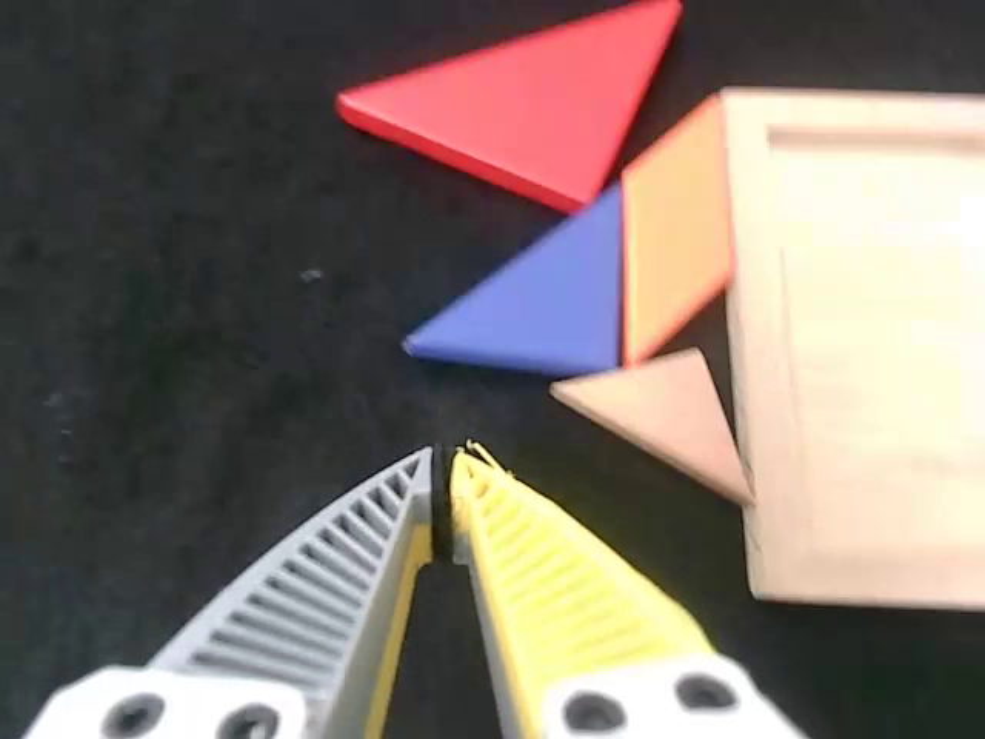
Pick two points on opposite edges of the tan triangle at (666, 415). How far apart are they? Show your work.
Real size ≈ 2.5 cm
Edge pixels: (646, 452), (702, 354)
Size in pixels = √((702 − 646)² + (452 − 354)²) = 113 px
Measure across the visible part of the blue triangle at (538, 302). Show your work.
Real size ≈ 3.2 cm
Edge pixels: (509, 262), (590, 372)
Size in pixels = √((590 − 509)² + (372 − 262)²) = 137 px
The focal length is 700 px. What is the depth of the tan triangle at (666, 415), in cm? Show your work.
Depth = focal length × real size ÷ size in pixels = 700 × 2.5 ÷ 113 = 15.5 cm
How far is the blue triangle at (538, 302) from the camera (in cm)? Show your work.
Depth = focal length × real size ÷ size in pixels = 700 × 3.2 ÷ 137 = 16.4 cm
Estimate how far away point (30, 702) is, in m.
0.14
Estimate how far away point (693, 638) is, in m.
0.08
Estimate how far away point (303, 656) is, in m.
0.08
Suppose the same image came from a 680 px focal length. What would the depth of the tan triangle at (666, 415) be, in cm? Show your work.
Depth = focal length × real size ÷ size in pixels = 680 × 2.5 ÷ 113 = 15.0 cm
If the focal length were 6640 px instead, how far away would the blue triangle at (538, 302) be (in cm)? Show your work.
Depth = focal length × real size ÷ size in pixels = 6640 × 3.2 ÷ 137 = 155.1 cm
